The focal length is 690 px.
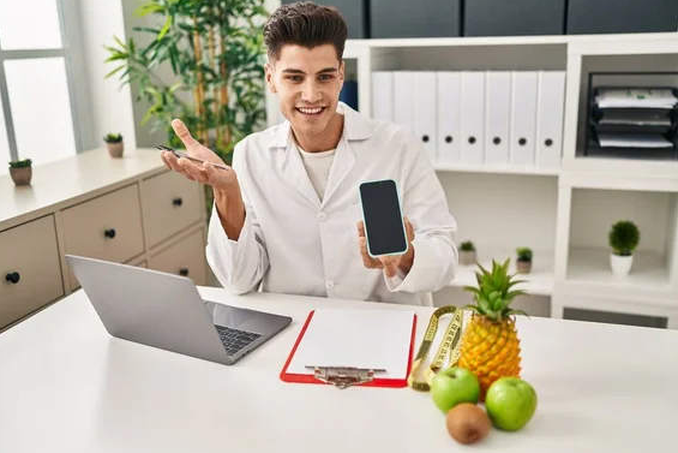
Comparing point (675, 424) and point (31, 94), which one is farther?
point (31, 94)

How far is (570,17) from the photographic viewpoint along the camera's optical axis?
7.69 ft

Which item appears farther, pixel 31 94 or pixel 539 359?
pixel 31 94

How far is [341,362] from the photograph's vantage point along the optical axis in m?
1.26

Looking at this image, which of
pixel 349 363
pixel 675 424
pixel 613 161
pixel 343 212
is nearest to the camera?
pixel 675 424

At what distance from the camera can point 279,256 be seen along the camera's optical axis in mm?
1756

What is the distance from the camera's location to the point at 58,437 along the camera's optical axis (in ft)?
3.56

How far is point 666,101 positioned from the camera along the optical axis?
2310mm

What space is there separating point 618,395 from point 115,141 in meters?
2.08

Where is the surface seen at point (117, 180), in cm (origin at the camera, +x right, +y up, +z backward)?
(-73, 15, -228)

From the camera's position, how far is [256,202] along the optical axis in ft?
5.83

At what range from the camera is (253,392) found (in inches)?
46.9

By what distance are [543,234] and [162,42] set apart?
1707mm

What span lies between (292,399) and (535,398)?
1.29 feet

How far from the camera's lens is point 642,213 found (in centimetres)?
274

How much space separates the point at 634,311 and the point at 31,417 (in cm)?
208

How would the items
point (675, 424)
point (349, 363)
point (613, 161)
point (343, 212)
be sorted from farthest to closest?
point (613, 161) > point (343, 212) > point (349, 363) > point (675, 424)

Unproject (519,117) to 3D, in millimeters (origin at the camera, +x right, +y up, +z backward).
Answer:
(644, 391, -2483)

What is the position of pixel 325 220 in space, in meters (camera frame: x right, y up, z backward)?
(-0.03, 0.01, -1.73)

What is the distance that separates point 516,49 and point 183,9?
128 cm

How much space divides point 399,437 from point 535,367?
334 millimetres

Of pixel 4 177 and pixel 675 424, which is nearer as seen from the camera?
pixel 675 424

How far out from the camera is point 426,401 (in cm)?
115
